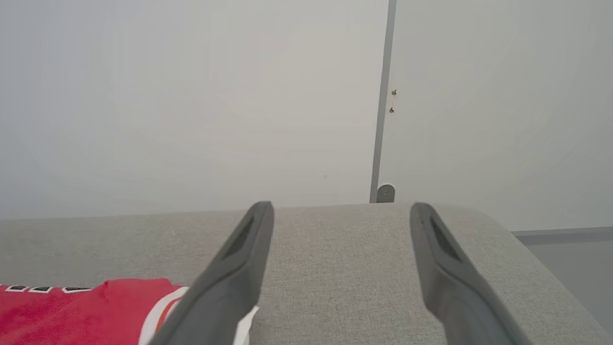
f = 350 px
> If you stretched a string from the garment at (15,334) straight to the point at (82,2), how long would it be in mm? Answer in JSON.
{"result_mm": 475}
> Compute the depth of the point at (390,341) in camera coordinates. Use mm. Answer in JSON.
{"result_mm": 321}
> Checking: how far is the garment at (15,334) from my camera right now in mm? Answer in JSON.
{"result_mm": 267}
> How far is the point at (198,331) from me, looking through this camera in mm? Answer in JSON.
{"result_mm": 75}
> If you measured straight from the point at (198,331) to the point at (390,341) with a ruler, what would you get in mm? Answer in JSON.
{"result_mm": 292}
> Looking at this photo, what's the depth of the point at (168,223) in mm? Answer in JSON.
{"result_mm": 491}
